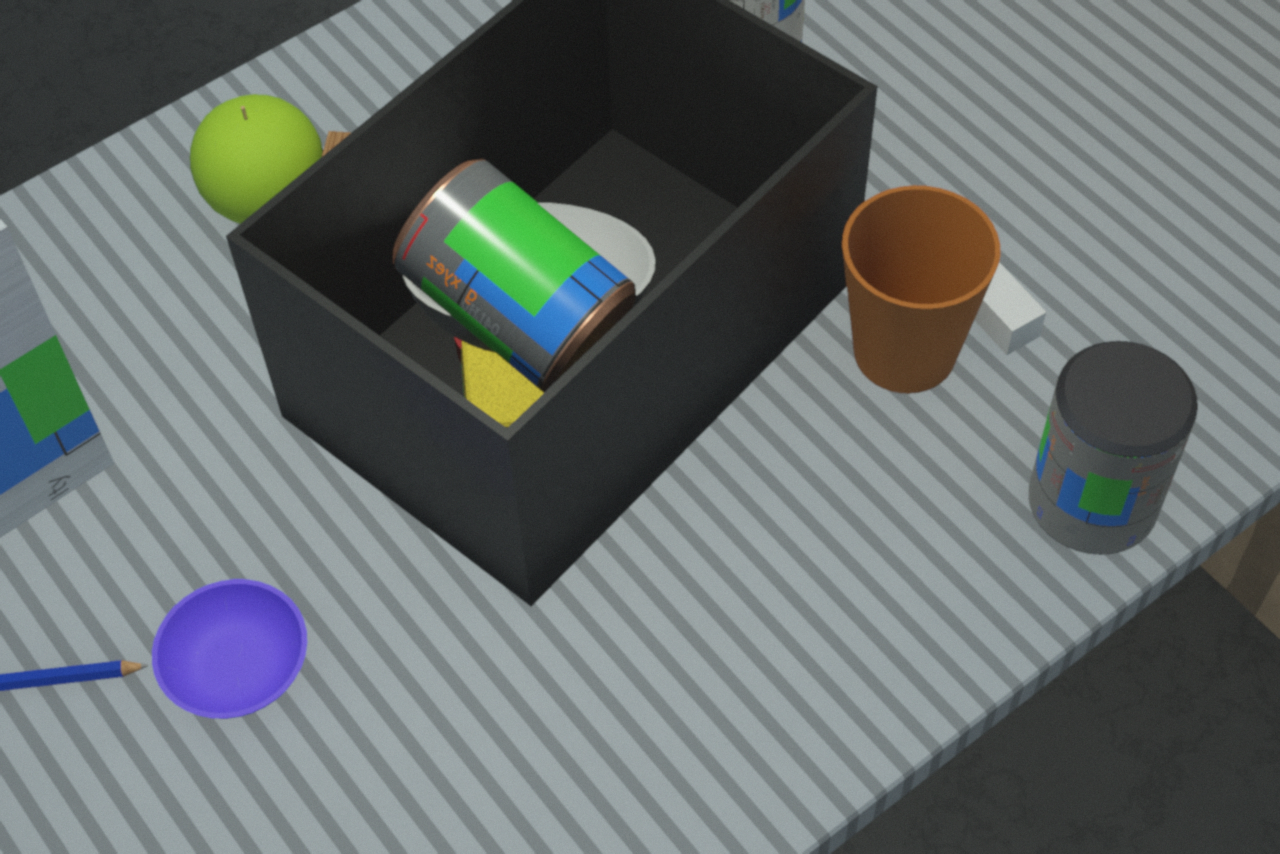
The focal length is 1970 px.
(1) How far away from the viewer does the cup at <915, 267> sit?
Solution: 117.0 cm
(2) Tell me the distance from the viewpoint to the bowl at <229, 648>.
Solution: 108.1 cm
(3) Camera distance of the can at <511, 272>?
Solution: 98.8 cm
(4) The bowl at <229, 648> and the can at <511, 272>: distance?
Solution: 27.2 cm
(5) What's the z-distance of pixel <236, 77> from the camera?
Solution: 132.2 cm
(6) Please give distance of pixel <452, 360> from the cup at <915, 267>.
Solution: 28.3 cm
